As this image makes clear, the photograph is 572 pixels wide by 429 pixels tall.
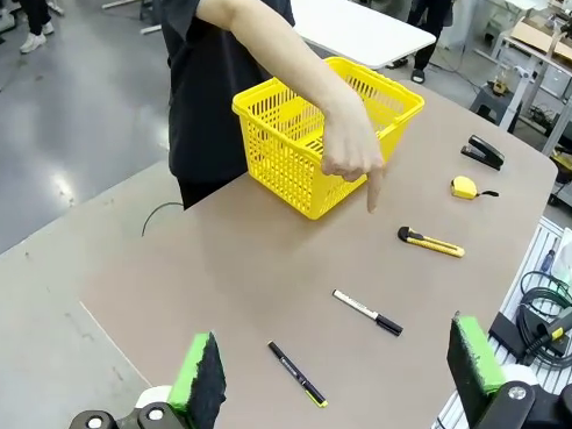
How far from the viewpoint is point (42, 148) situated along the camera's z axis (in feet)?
7.407

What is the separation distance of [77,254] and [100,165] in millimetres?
630

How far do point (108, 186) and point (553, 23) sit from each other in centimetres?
324.6

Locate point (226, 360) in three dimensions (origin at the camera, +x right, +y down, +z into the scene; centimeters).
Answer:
(-9.5, 22.8, 62.7)

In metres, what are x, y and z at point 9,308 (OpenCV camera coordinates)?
(-1.207, 0.416, 1.533)

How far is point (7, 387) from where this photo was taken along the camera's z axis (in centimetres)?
130.0

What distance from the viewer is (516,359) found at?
31.97 inches

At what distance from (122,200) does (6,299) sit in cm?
78.0

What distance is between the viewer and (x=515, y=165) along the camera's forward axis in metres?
1.072

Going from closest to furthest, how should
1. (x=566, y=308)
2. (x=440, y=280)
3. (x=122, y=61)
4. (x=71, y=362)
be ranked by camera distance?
(x=440, y=280), (x=566, y=308), (x=71, y=362), (x=122, y=61)

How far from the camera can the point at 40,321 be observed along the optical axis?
1527mm

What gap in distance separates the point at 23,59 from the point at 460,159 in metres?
3.531

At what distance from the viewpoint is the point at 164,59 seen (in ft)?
10.196

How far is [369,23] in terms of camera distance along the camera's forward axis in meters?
1.694

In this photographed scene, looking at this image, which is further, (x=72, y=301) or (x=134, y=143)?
(x=134, y=143)

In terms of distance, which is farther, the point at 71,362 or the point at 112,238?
the point at 112,238

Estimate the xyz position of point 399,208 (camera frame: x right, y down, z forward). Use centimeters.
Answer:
(24.7, -1.2, 89.6)

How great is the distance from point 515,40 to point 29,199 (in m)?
2.826

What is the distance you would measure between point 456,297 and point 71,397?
1.379 metres

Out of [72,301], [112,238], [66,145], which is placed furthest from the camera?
[66,145]

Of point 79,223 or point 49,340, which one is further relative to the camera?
point 79,223

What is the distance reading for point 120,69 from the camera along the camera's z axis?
9.645 ft

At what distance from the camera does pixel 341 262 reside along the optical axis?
2.565 feet
